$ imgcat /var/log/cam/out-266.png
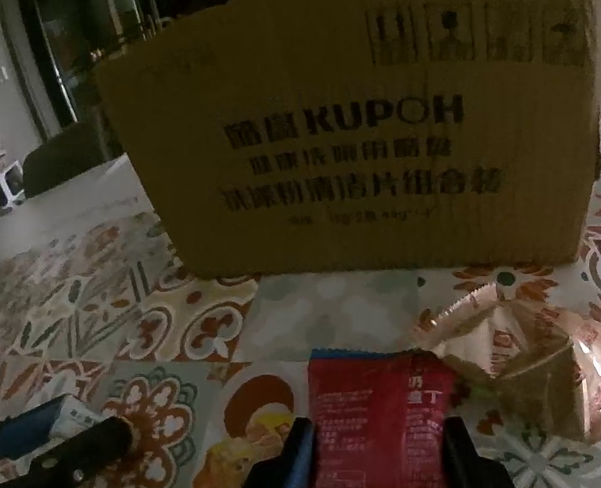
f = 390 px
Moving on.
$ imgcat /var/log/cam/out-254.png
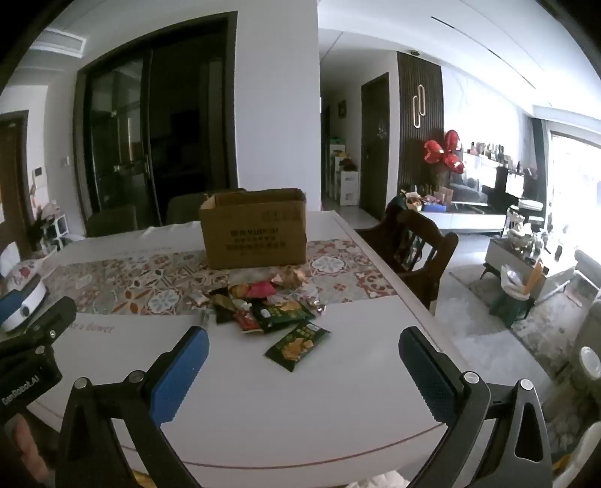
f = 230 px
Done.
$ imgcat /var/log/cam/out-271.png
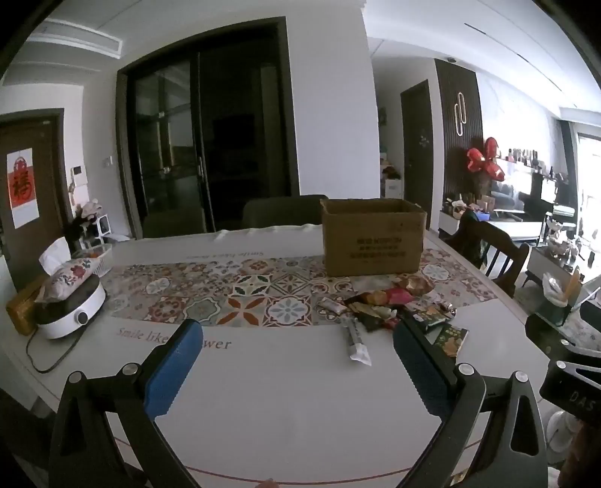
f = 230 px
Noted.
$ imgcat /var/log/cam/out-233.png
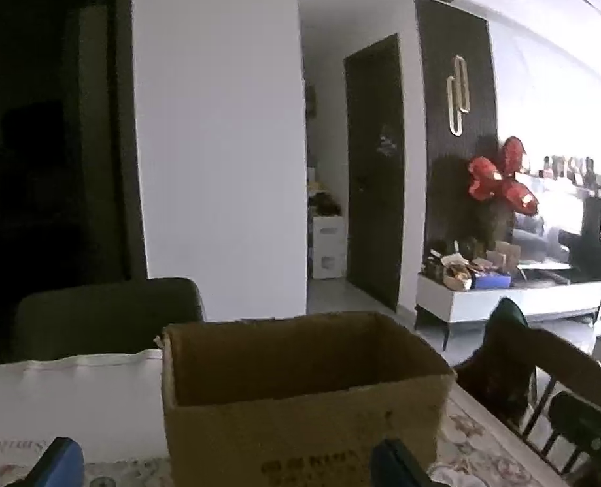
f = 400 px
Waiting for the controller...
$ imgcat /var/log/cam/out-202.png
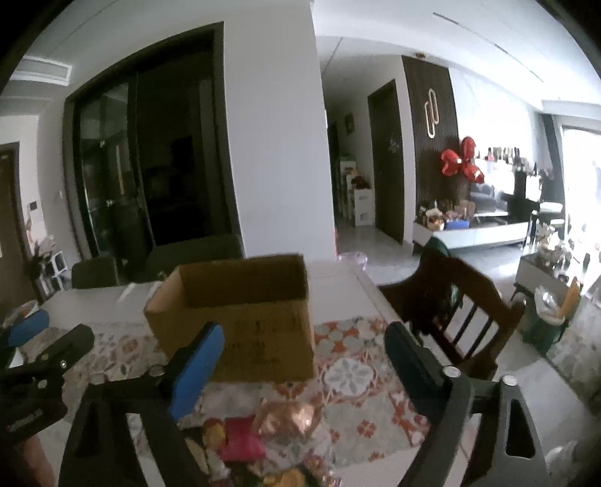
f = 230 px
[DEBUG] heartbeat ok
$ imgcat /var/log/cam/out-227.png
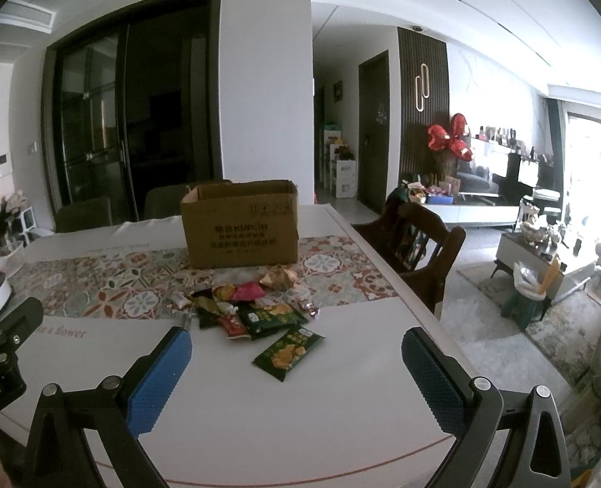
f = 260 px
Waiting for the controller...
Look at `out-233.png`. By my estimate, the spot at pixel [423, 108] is 2.51 m from the camera.
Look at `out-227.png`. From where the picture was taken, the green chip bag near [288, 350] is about 0.31 m away.
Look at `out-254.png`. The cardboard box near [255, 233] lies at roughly 0.49 m from the camera.
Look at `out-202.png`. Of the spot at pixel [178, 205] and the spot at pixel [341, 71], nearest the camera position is the spot at pixel [178, 205].
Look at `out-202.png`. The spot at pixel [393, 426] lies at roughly 0.22 m from the camera.
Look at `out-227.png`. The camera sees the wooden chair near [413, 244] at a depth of 0.73 m.
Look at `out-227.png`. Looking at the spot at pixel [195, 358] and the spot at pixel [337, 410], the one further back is the spot at pixel [195, 358].
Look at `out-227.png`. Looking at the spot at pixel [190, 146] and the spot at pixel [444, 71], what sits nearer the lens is the spot at pixel [190, 146].
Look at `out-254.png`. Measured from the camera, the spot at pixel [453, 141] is 2.18 m away.
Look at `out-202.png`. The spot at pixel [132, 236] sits 1.45 m from the camera.
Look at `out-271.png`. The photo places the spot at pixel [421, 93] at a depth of 2.22 m.
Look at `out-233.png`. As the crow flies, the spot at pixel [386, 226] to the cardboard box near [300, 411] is 2.98 m.
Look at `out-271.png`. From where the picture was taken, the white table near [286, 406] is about 0.25 m away.
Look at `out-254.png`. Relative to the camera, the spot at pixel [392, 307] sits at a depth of 0.39 m.
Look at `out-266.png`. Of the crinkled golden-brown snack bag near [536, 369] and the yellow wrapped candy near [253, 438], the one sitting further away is the yellow wrapped candy.
